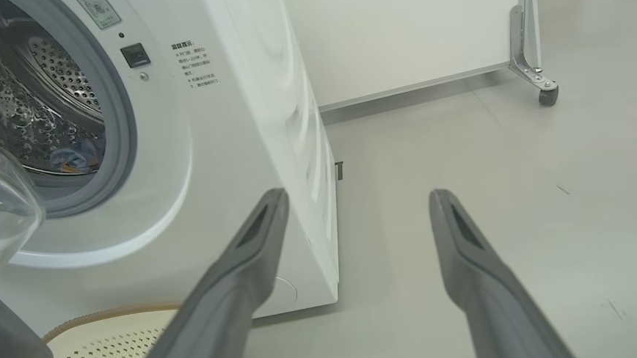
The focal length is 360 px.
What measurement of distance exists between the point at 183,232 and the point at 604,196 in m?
0.650

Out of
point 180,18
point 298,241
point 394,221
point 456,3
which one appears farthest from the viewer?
point 456,3

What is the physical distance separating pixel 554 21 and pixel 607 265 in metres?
1.206

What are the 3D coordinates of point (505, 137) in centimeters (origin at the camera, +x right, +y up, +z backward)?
(42.5, 9.5, -81.2)

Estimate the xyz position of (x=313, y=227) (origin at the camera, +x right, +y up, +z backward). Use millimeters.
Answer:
(-7, -69, -509)

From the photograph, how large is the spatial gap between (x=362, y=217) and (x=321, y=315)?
232mm

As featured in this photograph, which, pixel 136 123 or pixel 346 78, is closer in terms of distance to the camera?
pixel 136 123

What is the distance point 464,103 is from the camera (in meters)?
1.021

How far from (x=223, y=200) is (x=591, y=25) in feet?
4.547

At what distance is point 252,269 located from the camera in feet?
0.282

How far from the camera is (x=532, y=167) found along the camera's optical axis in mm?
689

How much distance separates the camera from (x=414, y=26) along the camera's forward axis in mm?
981

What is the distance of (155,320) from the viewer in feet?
1.730

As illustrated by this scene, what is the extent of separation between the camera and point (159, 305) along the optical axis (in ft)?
1.727

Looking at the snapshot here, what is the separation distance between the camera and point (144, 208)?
467mm

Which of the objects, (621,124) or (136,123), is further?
(621,124)

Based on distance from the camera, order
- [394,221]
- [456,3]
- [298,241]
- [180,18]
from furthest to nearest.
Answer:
1. [456,3]
2. [394,221]
3. [298,241]
4. [180,18]

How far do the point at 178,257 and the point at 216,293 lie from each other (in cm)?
45.2

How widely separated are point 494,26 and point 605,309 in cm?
81.1

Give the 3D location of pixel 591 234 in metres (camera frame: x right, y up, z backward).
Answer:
(0.414, -0.084, -0.519)

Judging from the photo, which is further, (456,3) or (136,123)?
(456,3)

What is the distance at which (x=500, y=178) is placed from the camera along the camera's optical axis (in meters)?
0.696

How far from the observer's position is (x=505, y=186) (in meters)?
0.672
